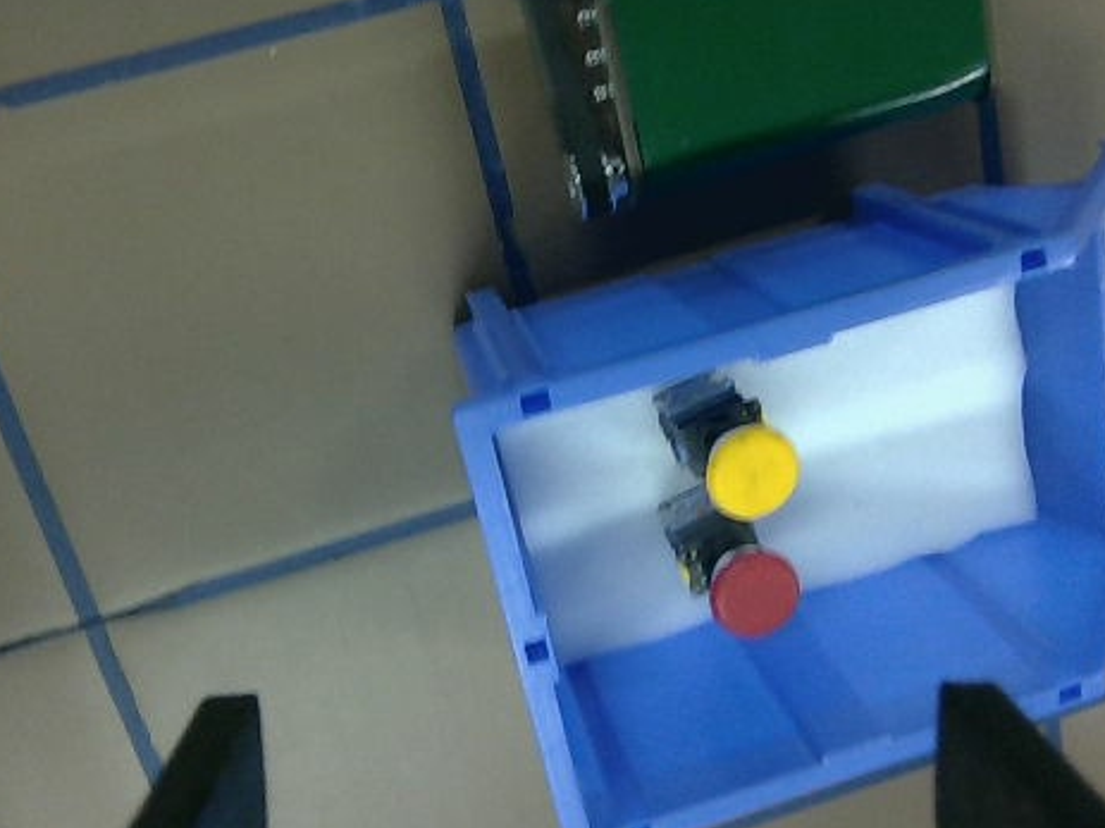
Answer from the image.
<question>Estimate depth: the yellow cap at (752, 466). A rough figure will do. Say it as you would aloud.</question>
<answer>nineteen inches</answer>
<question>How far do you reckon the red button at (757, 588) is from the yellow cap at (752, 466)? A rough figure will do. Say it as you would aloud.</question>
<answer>two inches</answer>
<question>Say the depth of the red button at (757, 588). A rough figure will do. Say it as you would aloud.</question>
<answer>nineteen inches</answer>
